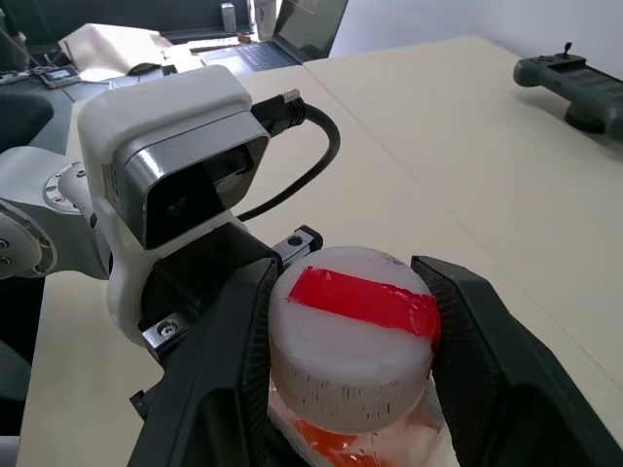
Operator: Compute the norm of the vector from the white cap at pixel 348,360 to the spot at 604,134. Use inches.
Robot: approx 23.4 in
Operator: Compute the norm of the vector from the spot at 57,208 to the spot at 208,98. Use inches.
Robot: approx 5.4 in
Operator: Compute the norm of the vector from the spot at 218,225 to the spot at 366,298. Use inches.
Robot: approx 3.7 in
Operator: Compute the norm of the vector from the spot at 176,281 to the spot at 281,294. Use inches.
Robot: approx 2.7 in
